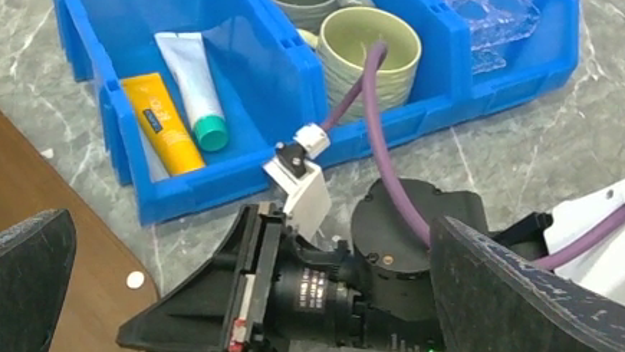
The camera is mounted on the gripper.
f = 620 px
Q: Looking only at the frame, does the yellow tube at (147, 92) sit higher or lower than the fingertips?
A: higher
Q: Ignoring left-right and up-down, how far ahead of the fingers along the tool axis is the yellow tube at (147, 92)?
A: approximately 327 mm
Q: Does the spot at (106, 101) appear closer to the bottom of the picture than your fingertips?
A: no
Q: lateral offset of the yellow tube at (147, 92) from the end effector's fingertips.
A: 115 mm left
